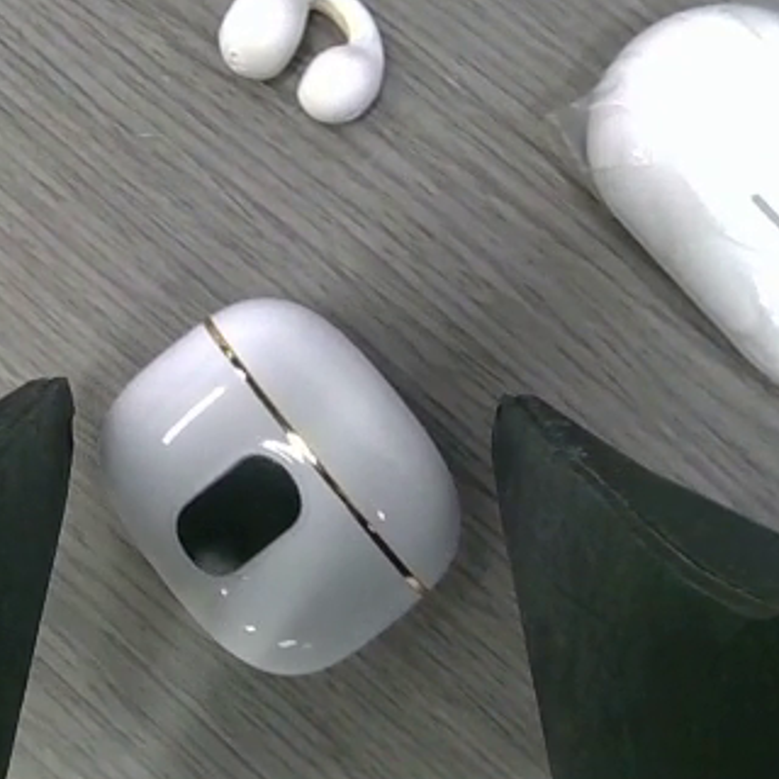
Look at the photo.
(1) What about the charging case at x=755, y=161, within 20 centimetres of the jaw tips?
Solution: Yes.
